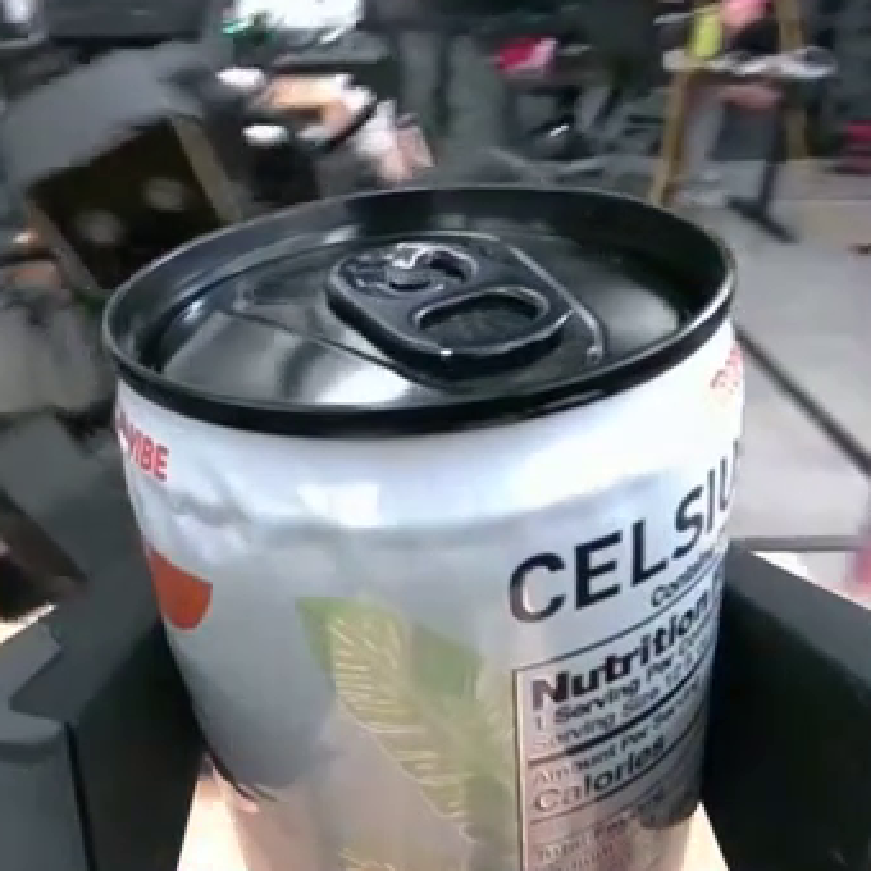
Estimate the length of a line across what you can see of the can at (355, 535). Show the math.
Physical span ≈ 4.9 cm
Endpoints: (144, 535), (723, 535)
Span in pixels = 723 - 144 = 579 px
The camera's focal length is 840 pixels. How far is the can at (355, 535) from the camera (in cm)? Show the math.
Depth = focal length · physical span / span in pixels = 840 · 4.9 / 579 = 7.1 cm
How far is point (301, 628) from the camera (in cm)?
6.5
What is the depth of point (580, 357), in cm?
6.9
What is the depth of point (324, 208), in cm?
9.0
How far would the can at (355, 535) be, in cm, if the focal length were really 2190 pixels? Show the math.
Depth = focal length · physical span / span in pixels = 2190 · 4.9 / 579 = 18.5 cm
